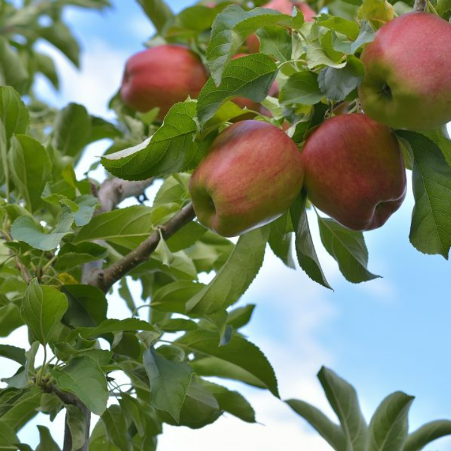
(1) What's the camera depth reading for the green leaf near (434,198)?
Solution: about 76.1 centimeters
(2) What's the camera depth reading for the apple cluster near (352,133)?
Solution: about 75.0 centimeters
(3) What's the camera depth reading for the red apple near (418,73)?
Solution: about 70.7 centimeters
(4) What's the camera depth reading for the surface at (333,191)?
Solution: about 75.5 centimeters
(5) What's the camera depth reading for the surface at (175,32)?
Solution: about 107.2 centimeters
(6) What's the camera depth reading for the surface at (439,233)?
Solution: about 76.3 centimeters
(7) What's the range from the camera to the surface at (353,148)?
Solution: about 74.6 centimeters
